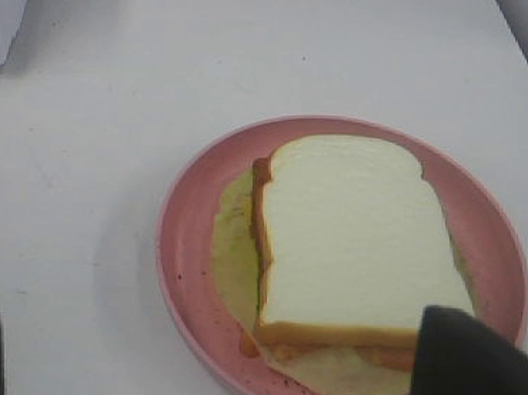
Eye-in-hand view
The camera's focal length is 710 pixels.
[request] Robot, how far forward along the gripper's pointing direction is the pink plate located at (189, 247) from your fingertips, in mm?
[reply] 278mm
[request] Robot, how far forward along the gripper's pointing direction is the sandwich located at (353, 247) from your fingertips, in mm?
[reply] 235mm
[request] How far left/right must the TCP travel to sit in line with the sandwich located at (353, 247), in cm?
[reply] right: 8.0cm
